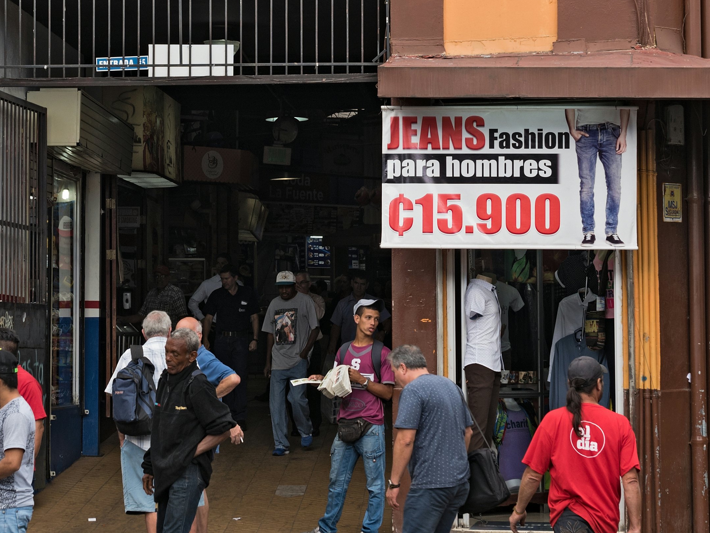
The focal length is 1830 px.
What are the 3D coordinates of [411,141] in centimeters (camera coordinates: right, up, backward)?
(45, 100, -1467)

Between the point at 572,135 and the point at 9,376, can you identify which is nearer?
the point at 9,376

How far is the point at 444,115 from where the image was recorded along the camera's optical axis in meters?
14.7

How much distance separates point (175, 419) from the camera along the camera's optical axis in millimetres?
11075

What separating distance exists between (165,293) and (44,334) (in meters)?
1.29

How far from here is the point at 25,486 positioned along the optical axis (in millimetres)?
10655

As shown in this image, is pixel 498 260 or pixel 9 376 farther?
pixel 498 260

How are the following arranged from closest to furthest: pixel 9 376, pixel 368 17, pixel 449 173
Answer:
pixel 9 376 < pixel 449 173 < pixel 368 17

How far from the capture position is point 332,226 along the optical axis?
26225 mm

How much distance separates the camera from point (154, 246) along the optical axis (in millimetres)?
22312

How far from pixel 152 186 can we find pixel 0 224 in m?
6.48

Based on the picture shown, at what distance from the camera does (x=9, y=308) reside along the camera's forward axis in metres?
15.8

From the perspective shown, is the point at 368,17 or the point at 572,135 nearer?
the point at 572,135

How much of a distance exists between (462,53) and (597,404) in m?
5.37

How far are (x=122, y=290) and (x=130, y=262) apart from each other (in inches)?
24.2

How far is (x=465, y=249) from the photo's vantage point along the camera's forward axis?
48.9 ft

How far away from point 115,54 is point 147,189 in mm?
4647

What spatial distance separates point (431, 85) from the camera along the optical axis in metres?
14.3

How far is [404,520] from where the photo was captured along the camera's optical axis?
35.6ft

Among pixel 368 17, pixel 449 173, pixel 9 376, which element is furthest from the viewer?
pixel 368 17

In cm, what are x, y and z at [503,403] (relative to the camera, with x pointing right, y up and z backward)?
(121, -111, -1533)

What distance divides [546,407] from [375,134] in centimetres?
990

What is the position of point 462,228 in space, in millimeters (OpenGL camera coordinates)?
(841, 304, -14643)
